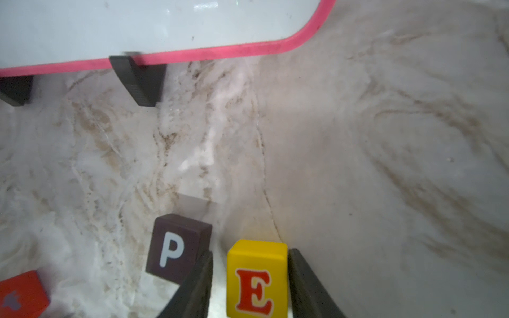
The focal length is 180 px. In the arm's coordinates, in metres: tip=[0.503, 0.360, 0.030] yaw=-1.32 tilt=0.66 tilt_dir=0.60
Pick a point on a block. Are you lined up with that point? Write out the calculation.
Block: at (257, 267)
Going straight down, the gripper lands at: (251, 260)
Offset right in the picture ≈ 0.007 m
Offset up in the picture ≈ 0.001 m
Picture right, in the arm's axes = (cos(yaw), sin(yaw)) = (cos(-1.32), sin(-1.32)) = (0.248, -0.969)
Picture up, in the arm's axes = (-sin(yaw), cos(yaw)) = (0.969, 0.248)
Move = offset right × picture right + offset up × picture up = 0.007 × (0.248, -0.969) + 0.001 × (0.969, 0.248) = (0.003, -0.007) m
Goal = tip + move = (0.503, 0.360) + (0.003, -0.007) = (0.506, 0.353) m
Distance to move = √(0.003² + (-0.007)²) = 0.008 m
Lined up (within 0.02 m)? 0.008 < 0.02, so yes
